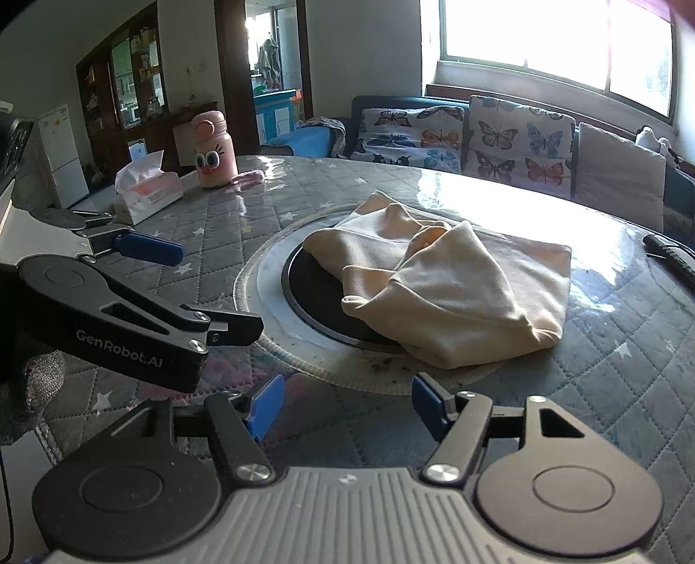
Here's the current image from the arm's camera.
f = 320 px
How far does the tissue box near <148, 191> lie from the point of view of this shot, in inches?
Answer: Relative to the camera, the tissue box near <148, 191> sits at a depth of 18.8 in.
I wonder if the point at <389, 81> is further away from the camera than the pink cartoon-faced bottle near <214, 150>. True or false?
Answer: True.
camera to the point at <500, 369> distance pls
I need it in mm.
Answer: Measured from the camera, the point at <500, 369> is 224 mm away.
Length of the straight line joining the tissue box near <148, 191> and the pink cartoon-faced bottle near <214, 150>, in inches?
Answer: Going straight from the tissue box near <148, 191> to the pink cartoon-faced bottle near <214, 150> covers 5.8 in.
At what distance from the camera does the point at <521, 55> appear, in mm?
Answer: The point at <521, 55> has a depth from the camera of 1700 mm.
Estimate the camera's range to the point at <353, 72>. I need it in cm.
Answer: The range from the camera to the point at <353, 72> is 173.9 cm.
